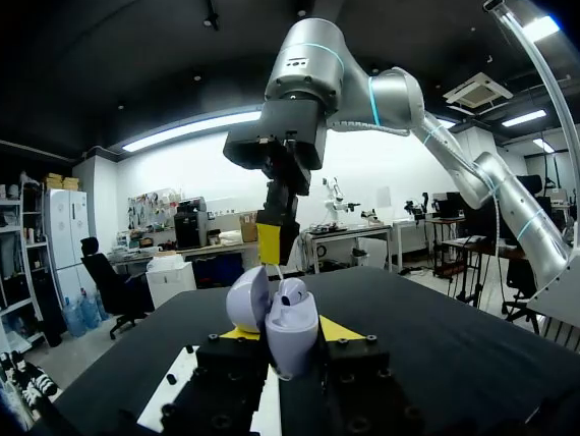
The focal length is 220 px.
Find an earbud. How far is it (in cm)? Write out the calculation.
Pixel: (293, 291)
Edge pixels: (279, 294), (305, 288)
Apparent size = sqrt((305 - 279)^2 + (294 - 288)^2) = 27 px
Actual size: about 1.4 cm
Depth = focal length * actual size / apparent size = 220 * 1.4 / 27 = 11.4 cm
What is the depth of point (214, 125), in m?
2.636
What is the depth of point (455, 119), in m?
2.764
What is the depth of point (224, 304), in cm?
51.6
